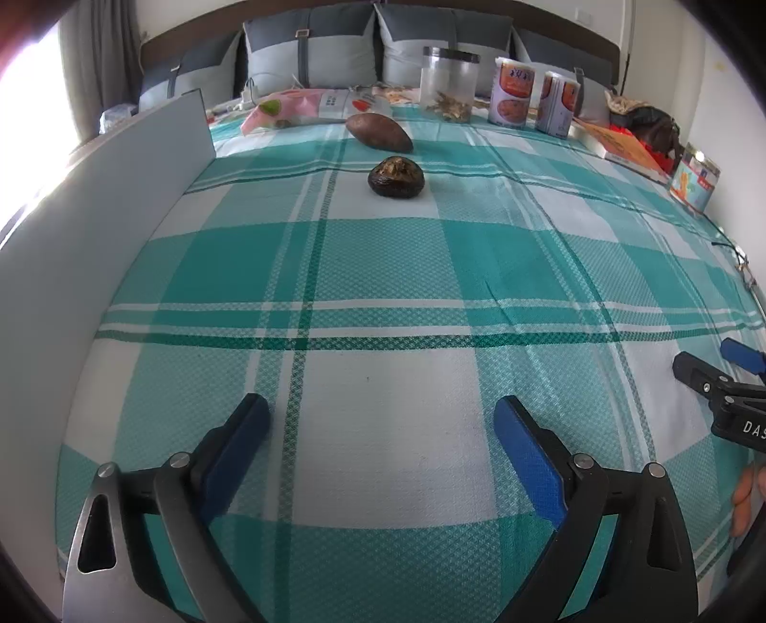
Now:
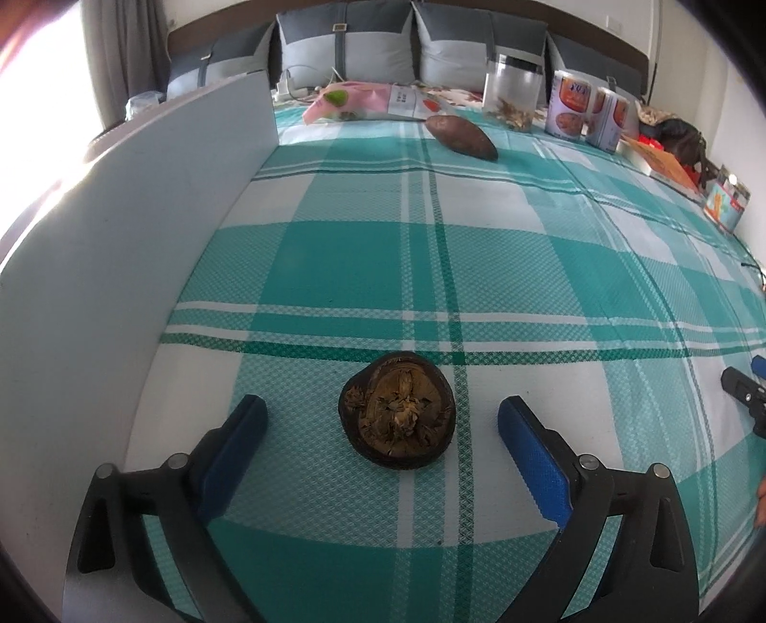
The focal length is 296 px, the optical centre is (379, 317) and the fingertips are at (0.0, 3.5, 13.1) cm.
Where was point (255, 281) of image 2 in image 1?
[162, 284]
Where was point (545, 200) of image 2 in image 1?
[453, 185]
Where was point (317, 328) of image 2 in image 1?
[195, 320]
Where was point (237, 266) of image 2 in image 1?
[153, 272]
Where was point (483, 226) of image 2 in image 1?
[368, 218]
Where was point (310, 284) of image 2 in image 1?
[199, 284]
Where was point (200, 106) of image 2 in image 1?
[141, 129]
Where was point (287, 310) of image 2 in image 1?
[177, 307]
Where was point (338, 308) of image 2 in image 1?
[213, 303]
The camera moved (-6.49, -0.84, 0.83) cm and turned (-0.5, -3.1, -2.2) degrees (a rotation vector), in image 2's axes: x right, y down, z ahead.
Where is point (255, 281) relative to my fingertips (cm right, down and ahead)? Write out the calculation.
Same point in image 1: (162, 284)
Lens distortion: too large to triangulate
Estimated depth ~ 15.8 cm
Right of the camera ~ -7.1 cm
Down from the camera ~ -2.0 cm
From the fingertips = (right, down, depth) - fingertips = (-7.1, -2.0, 15.8) - (0.0, 3.5, 13.1) = (-7.1, -5.5, 2.7) cm
Between the fingers? no
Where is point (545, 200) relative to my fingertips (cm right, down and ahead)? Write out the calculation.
Same point in image 1: (453, 185)
Lens distortion: too large to triangulate
Estimated depth ~ 21.2 cm
Right of the camera ~ 14.3 cm
Down from the camera ~ -10.0 cm
From the fingertips = (right, down, depth) - fingertips = (14.3, -10.0, 21.2) - (0.0, 3.5, 13.1) = (14.3, -13.5, 8.1) cm
Between the fingers? no
